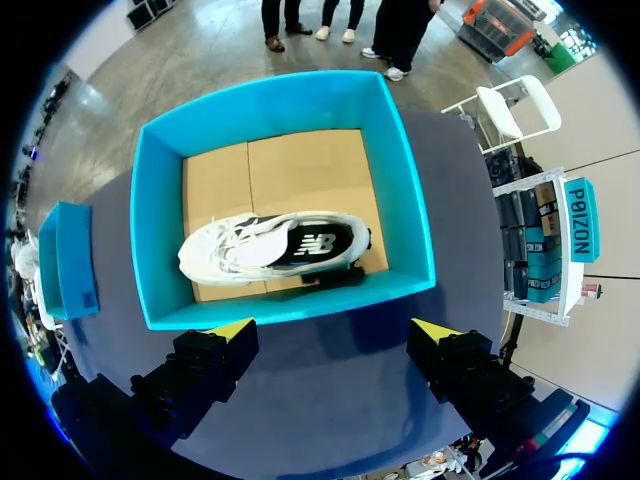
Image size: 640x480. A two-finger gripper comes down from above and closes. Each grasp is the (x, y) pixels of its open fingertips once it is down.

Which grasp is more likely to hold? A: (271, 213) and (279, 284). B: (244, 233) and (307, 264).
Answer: A

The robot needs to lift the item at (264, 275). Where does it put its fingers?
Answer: [[264, 215], [281, 285]]

